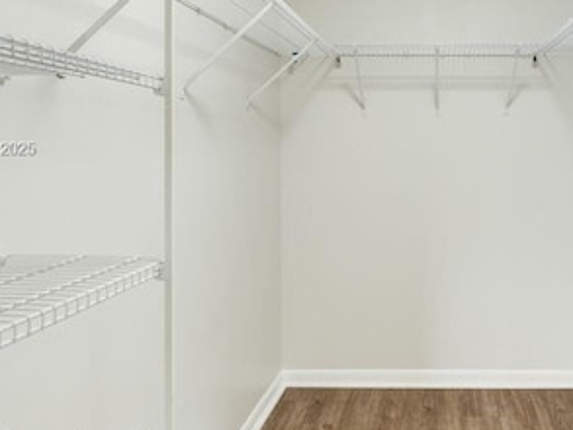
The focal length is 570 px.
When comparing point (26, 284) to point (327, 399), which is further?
point (327, 399)

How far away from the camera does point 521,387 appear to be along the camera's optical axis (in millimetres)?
2912

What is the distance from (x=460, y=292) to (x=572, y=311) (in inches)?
23.7

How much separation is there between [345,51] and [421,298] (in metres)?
1.35

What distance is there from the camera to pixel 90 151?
151 centimetres

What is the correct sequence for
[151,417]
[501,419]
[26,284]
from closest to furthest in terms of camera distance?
[26,284] < [151,417] < [501,419]

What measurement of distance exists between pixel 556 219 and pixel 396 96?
108cm

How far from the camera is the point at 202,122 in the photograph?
2102mm

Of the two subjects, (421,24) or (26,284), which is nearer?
(26,284)

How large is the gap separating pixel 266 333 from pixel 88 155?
66.1 inches

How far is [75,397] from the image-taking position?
58.7 inches

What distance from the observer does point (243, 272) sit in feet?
8.47

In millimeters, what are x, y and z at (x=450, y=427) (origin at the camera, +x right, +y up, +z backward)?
(759, -960, -2602)

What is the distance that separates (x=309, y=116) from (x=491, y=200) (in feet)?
3.51

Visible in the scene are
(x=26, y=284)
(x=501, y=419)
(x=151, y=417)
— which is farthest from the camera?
(x=501, y=419)

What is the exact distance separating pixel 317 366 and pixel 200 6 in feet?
6.48

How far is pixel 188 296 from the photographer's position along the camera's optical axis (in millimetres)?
2046

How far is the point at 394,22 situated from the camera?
286 cm

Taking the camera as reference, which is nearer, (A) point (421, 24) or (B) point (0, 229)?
(B) point (0, 229)

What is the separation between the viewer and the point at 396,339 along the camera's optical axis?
308cm

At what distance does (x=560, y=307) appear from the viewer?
284 centimetres

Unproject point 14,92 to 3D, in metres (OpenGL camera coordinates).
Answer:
(-0.51, 0.25, -1.25)

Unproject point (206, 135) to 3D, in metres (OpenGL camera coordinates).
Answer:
(-0.27, 0.29, -2.14)
